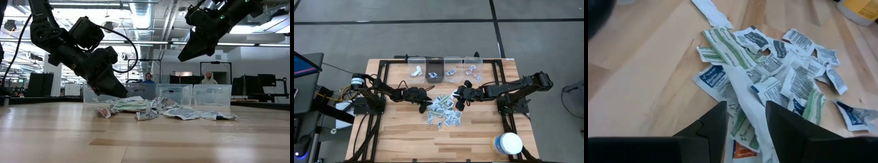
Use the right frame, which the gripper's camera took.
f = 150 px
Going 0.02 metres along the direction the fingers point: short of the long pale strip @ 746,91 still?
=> Yes
